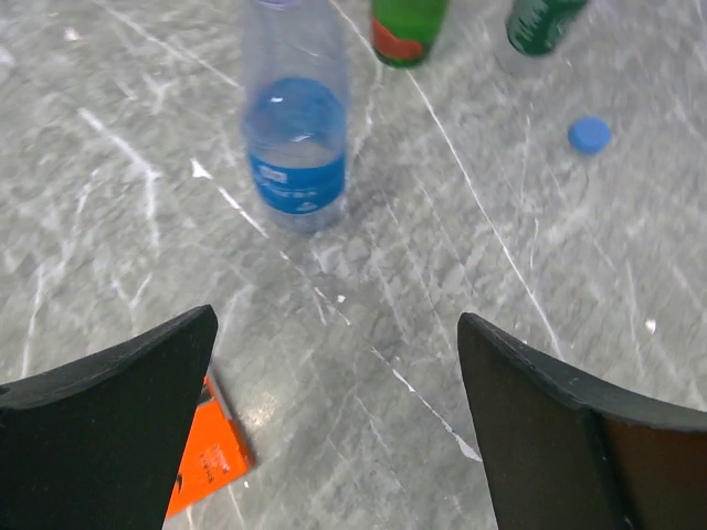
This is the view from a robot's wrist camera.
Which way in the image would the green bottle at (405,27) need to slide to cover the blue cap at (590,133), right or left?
right
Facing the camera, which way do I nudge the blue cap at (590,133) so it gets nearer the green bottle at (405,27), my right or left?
right
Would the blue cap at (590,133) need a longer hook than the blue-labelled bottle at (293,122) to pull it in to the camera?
yes
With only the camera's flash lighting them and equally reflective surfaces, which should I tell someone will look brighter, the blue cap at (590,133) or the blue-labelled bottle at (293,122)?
the blue-labelled bottle
